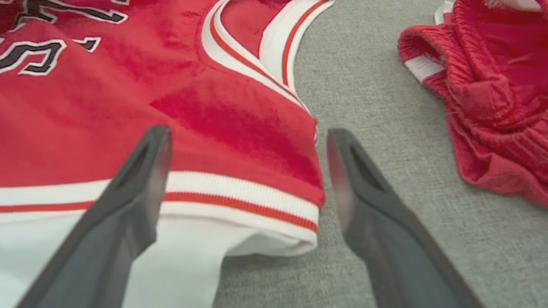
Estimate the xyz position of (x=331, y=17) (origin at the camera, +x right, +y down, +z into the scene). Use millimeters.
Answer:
(39, -93, 262)

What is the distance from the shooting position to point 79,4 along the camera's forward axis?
220 millimetres

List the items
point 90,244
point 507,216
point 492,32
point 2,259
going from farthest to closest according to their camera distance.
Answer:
point 492,32, point 507,216, point 2,259, point 90,244

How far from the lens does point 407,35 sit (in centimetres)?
22.5

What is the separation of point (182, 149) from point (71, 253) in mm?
85

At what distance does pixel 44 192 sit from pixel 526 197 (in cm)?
19.5

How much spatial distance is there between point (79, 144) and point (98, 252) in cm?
10.6

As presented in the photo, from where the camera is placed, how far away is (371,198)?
86 millimetres

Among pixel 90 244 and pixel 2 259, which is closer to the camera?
pixel 90 244

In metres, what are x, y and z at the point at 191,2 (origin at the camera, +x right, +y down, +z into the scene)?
(-0.051, -0.094, 0.233)

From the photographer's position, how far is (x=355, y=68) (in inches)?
8.86

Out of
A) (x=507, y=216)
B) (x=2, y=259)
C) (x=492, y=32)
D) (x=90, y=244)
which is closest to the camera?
(x=90, y=244)

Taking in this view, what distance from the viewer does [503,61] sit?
0.21 meters

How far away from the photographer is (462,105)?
0.18 m

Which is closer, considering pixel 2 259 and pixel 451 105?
pixel 2 259

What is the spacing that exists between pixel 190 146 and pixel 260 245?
47mm

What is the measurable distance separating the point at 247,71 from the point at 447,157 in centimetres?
10.0

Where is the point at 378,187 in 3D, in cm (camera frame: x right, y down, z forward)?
(2.2, 0.7, 8.9)

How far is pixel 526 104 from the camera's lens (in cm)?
18.1

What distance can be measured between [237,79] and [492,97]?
0.11 m

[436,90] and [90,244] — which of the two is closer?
[90,244]

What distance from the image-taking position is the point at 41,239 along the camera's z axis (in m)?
0.13

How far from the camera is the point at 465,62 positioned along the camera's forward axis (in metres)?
0.19
